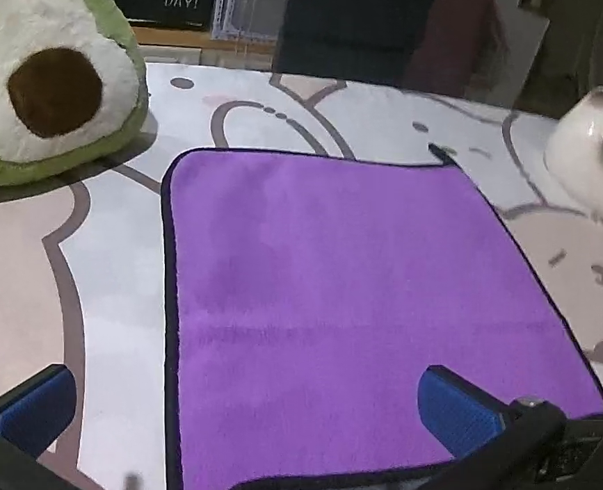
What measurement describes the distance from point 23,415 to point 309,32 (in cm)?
115.6

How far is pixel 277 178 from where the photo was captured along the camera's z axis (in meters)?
0.39

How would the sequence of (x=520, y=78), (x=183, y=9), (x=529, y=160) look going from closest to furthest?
(x=529, y=160), (x=183, y=9), (x=520, y=78)

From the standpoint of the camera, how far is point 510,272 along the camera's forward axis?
38.5 centimetres

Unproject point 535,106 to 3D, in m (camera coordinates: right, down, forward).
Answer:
(1.272, -0.737, 2.536)

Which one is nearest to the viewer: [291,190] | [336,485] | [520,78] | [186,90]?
[336,485]

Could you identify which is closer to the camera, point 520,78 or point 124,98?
point 124,98

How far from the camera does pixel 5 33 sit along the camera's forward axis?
272 mm

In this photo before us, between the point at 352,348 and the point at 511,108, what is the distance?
8.346 feet

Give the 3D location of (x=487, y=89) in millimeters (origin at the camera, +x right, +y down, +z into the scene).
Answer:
(921, -755, 2357)

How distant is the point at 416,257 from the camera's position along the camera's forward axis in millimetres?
367

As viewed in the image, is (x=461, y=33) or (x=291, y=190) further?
(x=461, y=33)

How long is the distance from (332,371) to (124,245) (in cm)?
14.9

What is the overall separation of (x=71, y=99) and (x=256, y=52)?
1818 mm

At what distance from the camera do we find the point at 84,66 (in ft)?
1.03

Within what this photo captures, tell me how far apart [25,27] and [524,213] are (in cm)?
44.6

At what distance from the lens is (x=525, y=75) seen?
2347 mm

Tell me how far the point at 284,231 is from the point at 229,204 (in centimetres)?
4.3

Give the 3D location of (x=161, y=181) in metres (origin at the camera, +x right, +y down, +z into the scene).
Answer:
(-0.102, -0.047, 0.369)

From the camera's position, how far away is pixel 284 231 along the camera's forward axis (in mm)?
350

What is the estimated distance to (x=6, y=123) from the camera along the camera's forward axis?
0.28 meters

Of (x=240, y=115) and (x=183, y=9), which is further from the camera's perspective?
(x=183, y=9)

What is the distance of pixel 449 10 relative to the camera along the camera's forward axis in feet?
5.80
